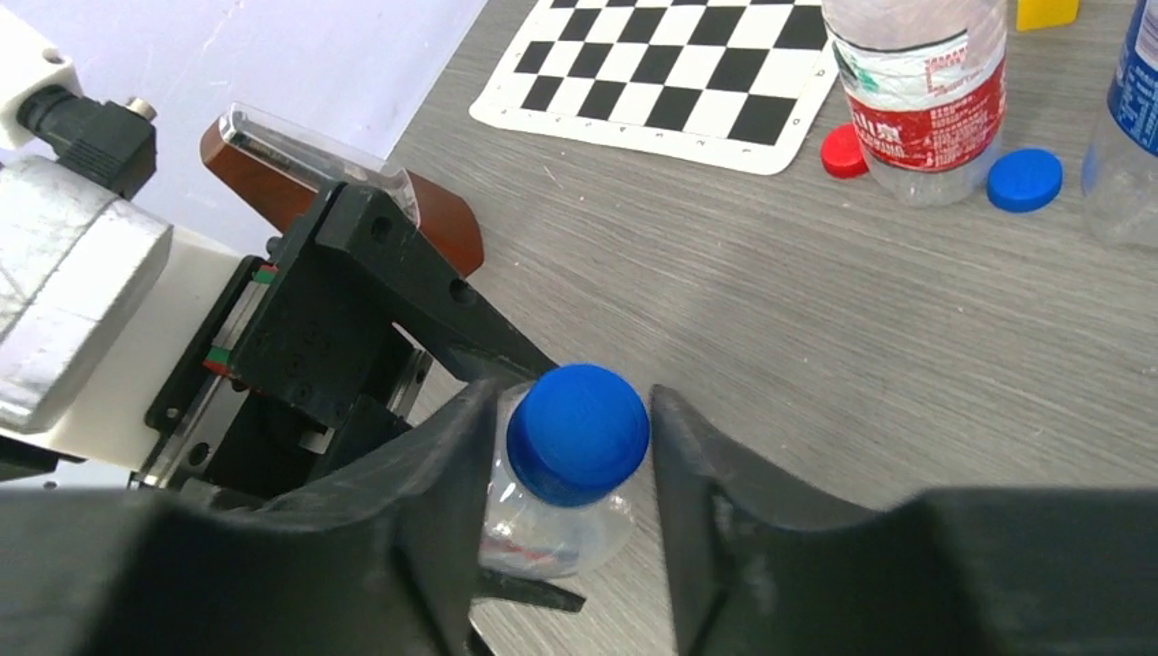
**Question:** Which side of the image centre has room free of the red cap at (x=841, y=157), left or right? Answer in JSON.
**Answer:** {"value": "left"}

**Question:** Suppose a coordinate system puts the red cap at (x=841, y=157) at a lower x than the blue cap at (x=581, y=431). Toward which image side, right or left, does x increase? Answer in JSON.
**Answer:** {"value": "left"}

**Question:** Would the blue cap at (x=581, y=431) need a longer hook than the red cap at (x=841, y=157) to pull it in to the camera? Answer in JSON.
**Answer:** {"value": "no"}

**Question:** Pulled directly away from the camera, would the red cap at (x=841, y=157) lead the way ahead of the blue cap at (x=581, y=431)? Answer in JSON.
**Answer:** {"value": "yes"}

